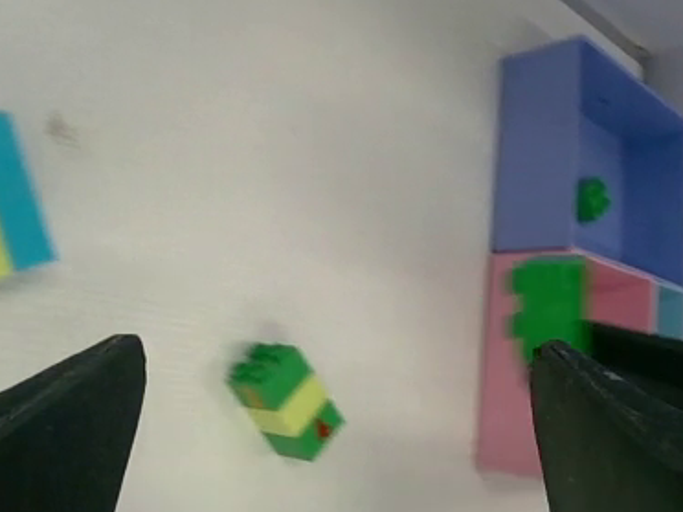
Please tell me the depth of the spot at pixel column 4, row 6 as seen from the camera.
Approximately 32.0 centimetres.
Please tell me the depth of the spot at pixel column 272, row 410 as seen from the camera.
Approximately 37.5 centimetres.
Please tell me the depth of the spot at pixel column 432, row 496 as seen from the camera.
Approximately 50.1 centimetres.
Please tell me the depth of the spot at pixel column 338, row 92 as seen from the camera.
Approximately 46.0 centimetres.
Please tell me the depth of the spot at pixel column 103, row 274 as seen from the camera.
Approximately 34.4 centimetres.
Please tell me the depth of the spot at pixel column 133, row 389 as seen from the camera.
Approximately 14.4 centimetres.
